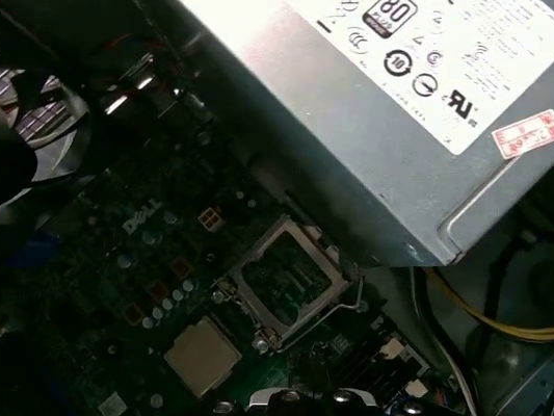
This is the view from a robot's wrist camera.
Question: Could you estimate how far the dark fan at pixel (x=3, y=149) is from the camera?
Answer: 5.7 inches

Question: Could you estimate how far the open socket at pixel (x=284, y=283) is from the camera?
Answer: 9.2 inches

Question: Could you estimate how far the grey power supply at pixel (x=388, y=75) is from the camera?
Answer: 3.9 inches

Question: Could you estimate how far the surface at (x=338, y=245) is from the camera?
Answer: 8.3 inches

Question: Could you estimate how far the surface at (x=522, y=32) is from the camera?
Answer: 3.8 inches

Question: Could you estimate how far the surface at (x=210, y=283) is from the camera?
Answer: 9.2 inches

